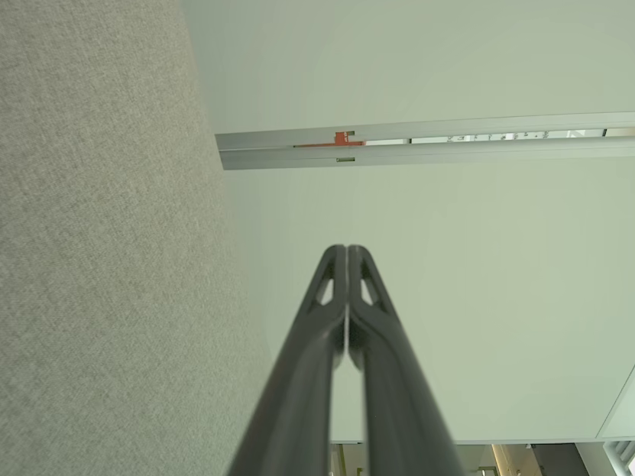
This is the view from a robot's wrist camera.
Where along the depth axis is the point at (195, 363), counting from the camera in cm? A rough figure will do. Return JSON.
Answer:
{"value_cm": 31}
From the camera, how far is the point at (562, 373) in cm? A rough figure will do. Return JSON.
Answer:
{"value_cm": 94}
how far away is the point at (562, 373) from the point at (195, 363)
(Unit: cm) A rough figure will do. Return JSON.
Answer:
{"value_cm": 102}
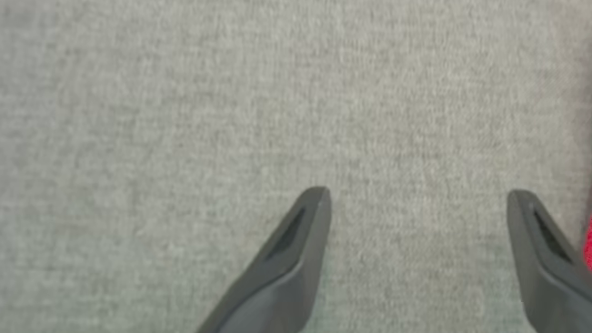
Where along the depth axis is the point at (156, 216), counting from the camera in cm? A rough figure will do. Return JSON.
Answer:
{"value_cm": 11}
From the camera, how far is the point at (61, 315) in cm? A rough figure will do. Return JSON.
Answer:
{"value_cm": 10}
how far away is the point at (207, 62) from the point at (362, 78)
(Unit: cm) A rough figure will do. Return JSON.
Answer:
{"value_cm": 4}
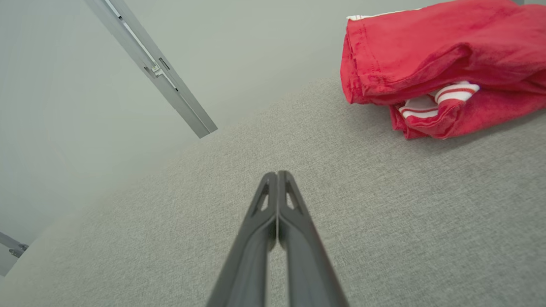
Where along the depth axis is the point at (280, 102), counting from the camera in cm? A rough figure will do. Return JSON.
Answer:
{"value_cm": 42}
From the camera, how far is the point at (483, 254) in cm? A rough figure will do. Return JSON.
Answer:
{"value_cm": 14}
how far away is the point at (253, 117) from the point at (280, 102)
(Unit: cm) A rough figure will do. Return JSON.
Answer:
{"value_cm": 5}
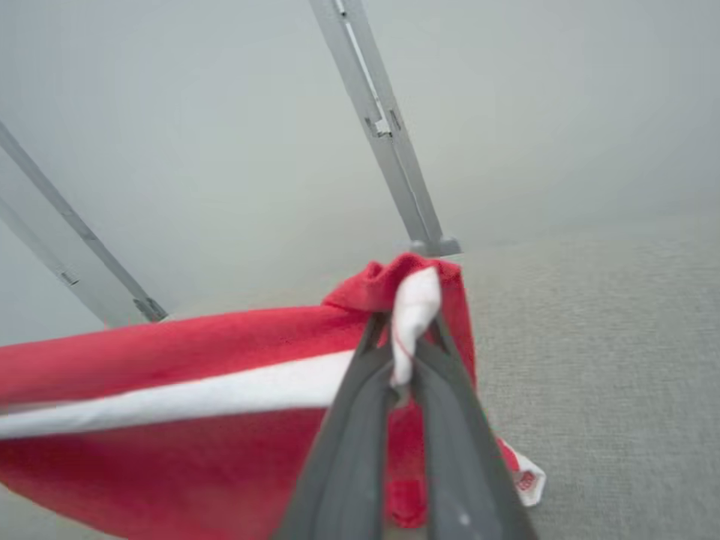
Where along the depth axis is the point at (588, 46), counting from the camera in cm? A rough figure will do. Return JSON.
Answer:
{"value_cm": 48}
From the camera, how far is the point at (121, 24) in cm? A rough figure will do. Return JSON.
Answer:
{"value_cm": 74}
how far away is the point at (708, 67) from the point at (58, 94)
(Unit: cm) A rough figure will do. Return JSON.
Answer:
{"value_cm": 128}
